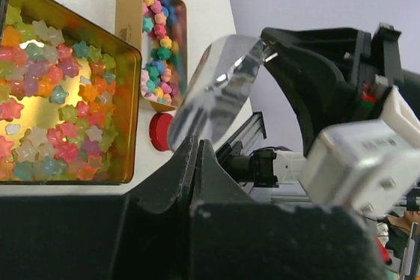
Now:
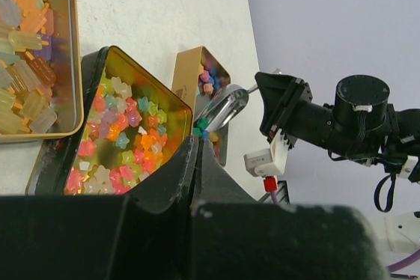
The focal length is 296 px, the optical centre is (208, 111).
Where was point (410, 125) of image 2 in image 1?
moved
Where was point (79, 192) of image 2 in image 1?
[11, 159]
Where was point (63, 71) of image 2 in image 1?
out of view
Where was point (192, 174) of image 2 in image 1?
on the gripper
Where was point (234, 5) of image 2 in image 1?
out of view
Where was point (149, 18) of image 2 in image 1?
out of view
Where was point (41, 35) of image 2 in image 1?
out of view
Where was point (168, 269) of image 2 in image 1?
on the gripper
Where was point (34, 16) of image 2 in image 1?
out of view
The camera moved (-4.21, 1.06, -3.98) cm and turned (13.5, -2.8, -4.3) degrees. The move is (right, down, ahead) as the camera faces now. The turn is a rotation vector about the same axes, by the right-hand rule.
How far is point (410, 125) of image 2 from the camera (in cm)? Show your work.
In image 1: it moved, so can't triangulate
Estimated depth ~ 36.1 cm
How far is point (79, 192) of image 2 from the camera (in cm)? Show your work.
In image 1: (11, 159)
Lens distortion: small
Corrected for the turn = (11, 159) rotated by (-13.5, 2.8, 4.3) degrees = (14, 217)
Shift in x = 14 - 79 = -65 px
Pixels from centre = 14 - 208 = -194 px
Depth = (focal length * move right - pixels from centre * move ahead) / shift = (296 * (-4.21) - (-194) * (-3.98)) / (-65) = (-1246.16 - 772.12) / (-65) = -2018.28 / (-65) = 31.1 cm
